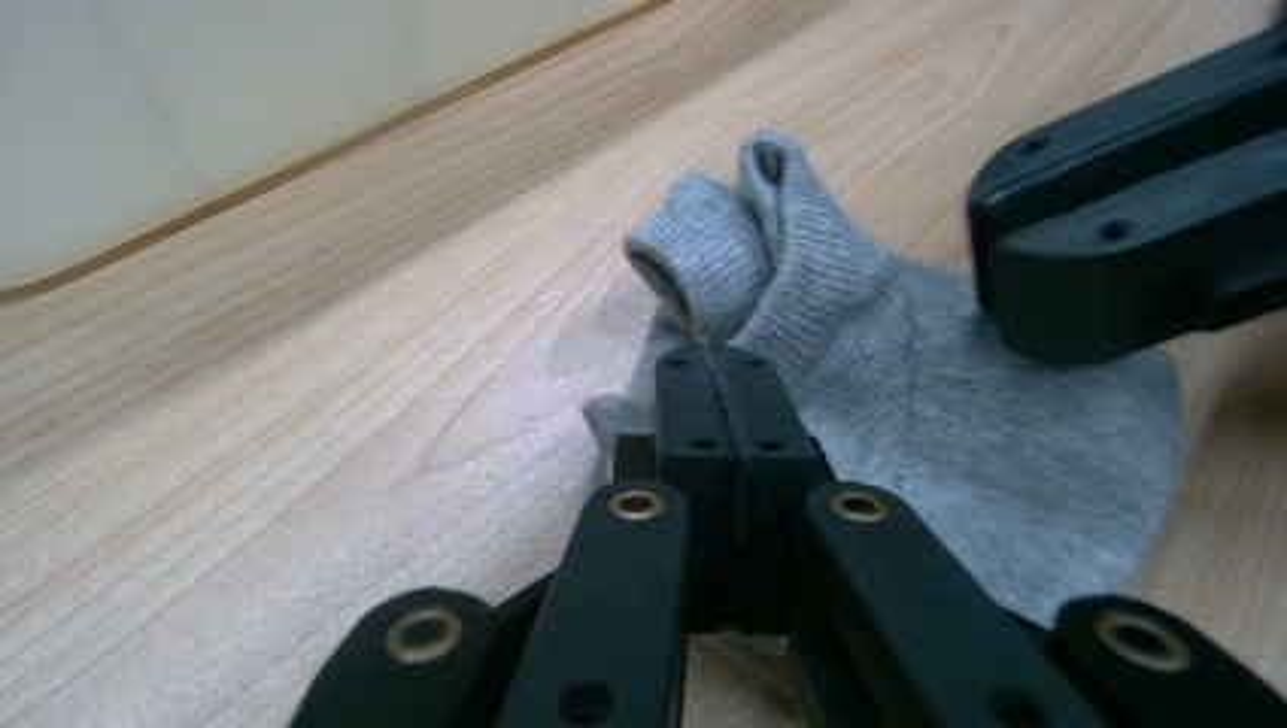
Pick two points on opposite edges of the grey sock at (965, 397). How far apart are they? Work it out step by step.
Real size: about 8.6 cm
Edges: (645, 284), (1175, 472)
Apparent size = sqrt((1175 - 645)^2 + (472 - 284)^2) = 562 px
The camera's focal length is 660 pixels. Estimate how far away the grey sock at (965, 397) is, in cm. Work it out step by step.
Depth = focal length * real size / apparent size = 660 * 8.6 / 562 = 10.1 cm
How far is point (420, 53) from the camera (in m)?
0.162
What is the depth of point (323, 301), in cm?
13.8
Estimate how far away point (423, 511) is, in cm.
11.4
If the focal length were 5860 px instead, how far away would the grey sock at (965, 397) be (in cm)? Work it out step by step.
Depth = focal length * real size / apparent size = 5860 * 8.6 / 562 = 89.7 cm
